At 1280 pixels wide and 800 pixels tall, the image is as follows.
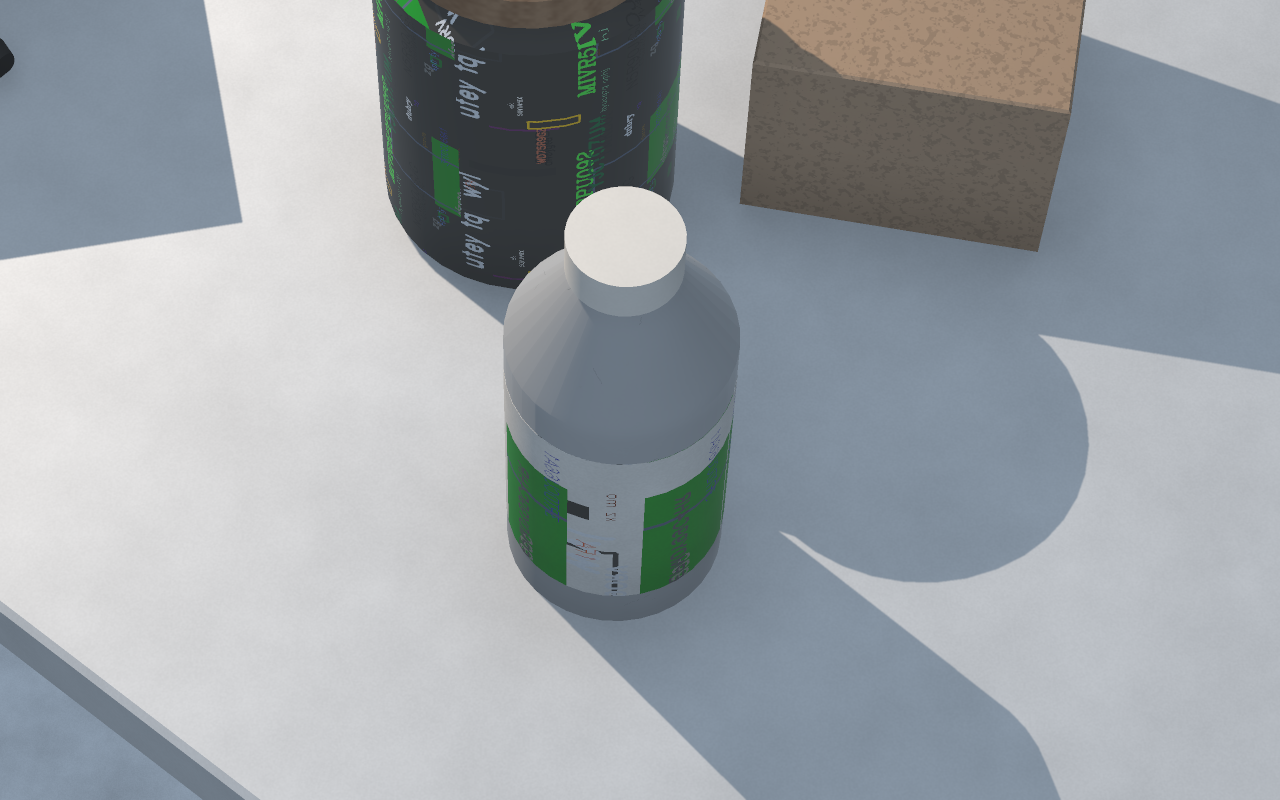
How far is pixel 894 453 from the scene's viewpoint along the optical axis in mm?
884

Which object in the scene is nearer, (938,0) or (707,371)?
(707,371)

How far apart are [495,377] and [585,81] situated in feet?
0.361

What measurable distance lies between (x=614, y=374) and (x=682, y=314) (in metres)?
0.023

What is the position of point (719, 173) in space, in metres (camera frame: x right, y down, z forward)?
(0.024, -0.069, 0.935)

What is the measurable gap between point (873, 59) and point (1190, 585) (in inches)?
6.87

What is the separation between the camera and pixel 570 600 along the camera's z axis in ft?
2.781

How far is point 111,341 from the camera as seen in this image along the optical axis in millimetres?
897

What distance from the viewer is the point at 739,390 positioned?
0.894 meters

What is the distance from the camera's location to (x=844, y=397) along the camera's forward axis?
0.893 m

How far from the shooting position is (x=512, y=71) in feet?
2.672

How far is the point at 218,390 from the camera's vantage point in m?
0.889

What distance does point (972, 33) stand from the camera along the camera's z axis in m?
0.876

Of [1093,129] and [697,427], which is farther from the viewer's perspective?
[1093,129]

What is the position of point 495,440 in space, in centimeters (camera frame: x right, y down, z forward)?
(-4.2, 1.2, 88.2)

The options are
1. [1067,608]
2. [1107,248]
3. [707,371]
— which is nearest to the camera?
[707,371]

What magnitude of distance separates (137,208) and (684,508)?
0.711 feet

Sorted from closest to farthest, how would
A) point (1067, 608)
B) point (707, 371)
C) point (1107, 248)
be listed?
point (707, 371) < point (1067, 608) < point (1107, 248)

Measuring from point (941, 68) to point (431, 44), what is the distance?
0.496ft

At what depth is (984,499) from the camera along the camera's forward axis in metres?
0.876

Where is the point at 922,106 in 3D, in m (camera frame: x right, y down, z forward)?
(0.081, -0.084, 0.872)

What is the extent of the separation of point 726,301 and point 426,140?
120 mm

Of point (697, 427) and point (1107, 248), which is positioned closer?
point (697, 427)
